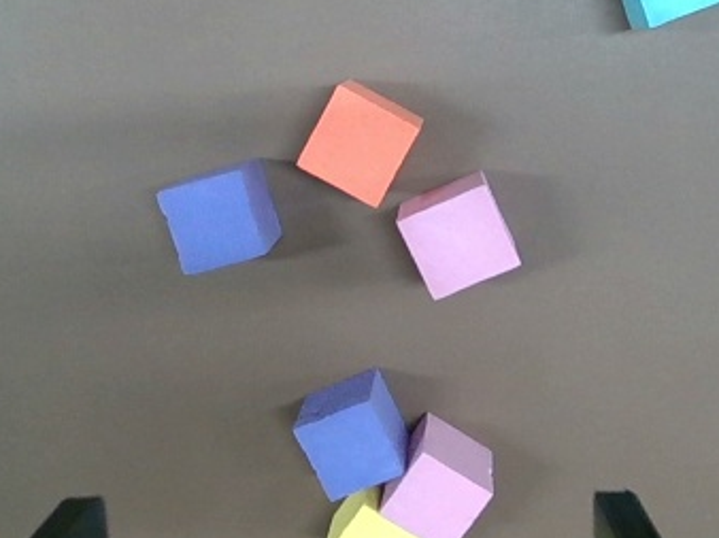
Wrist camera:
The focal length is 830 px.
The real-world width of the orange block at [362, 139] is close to 5.8 cm.
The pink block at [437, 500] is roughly 5.9 cm across.
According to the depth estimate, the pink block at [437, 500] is 57.4 cm from the camera.
